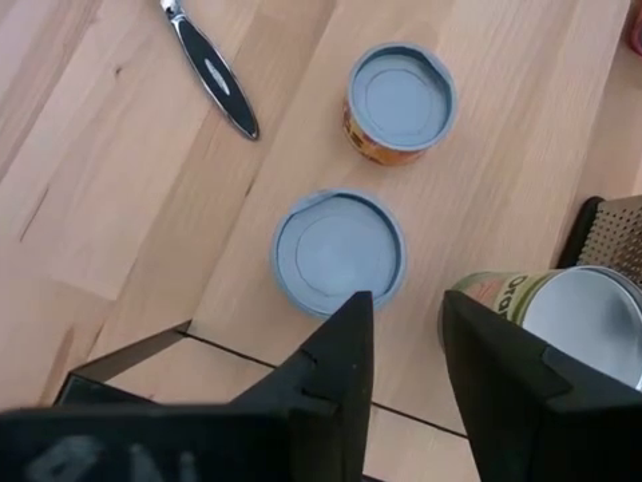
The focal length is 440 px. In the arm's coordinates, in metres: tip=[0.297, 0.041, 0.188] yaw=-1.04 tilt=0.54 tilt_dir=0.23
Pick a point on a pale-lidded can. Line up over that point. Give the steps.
Pale-lidded can: pixel (577, 305)
Where the gripper would land: (337, 310)
Error right in the picture ≈ 0.088 m
Error up in the picture ≈ 0.003 m
Picture right, in the arm's axes = (cos(yaw), sin(yaw)) = (cos(-1.04), sin(-1.04)) = (0.506, -0.862)
Picture up, in the arm's axes = (-sin(yaw), cos(yaw)) = (0.862, 0.506)
Move = error right × picture right + error up × picture up = 0.088 × (0.506, -0.862) + 0.003 × (0.862, 0.506) = (0.047, -0.074) m
Target = tip + move = (0.297, 0.041) + (0.047, -0.074) = (0.344, -0.033) m
Distance to move = √(0.047² + (-0.074)²) = 0.088 m
Lined up to begin with (within 0.02 m)? 0.088 ≥ 0.02, so no
